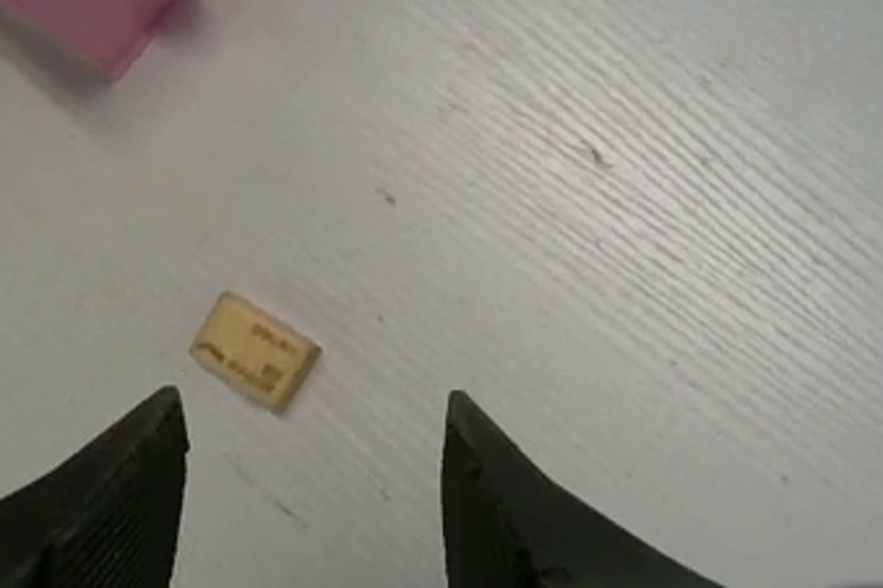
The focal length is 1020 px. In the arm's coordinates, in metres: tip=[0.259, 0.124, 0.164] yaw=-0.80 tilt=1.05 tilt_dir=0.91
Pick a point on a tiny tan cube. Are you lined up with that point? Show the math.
Tiny tan cube: pixel (246, 344)
Going straight down, the gripper lands at: (449, 432)
Gap right in the picture ≈ -0.058 m
Gap up in the picture ≈ 0.025 m
Picture right, in the arm's axes = (cos(yaw), sin(yaw)) = (cos(-0.80), sin(-0.80)) = (0.697, -0.717)
Picture up, in the arm's axes = (-sin(yaw), cos(yaw)) = (0.717, 0.697)
Move = gap right * picture right + gap up * picture up = -0.058 * (0.697, -0.717) + 0.025 * (0.717, 0.697) = (-0.023, 0.059) m
New position = tip + move = (0.259, 0.124) + (-0.023, 0.059) = (0.236, 0.183) m
Length of the move = sqrt((-0.023)^2 + 0.059^2) = 0.063 m
Lined up (within 0.02 m)? 0.063 >= 0.02, so no
